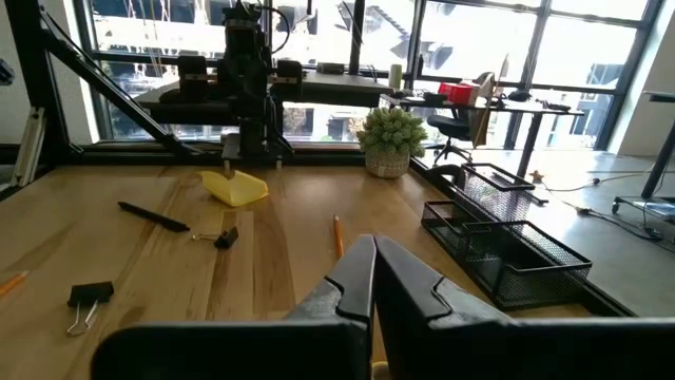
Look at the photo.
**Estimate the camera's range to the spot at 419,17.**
3561mm

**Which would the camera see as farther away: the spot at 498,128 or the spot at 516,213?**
The spot at 498,128

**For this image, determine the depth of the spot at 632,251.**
2300mm

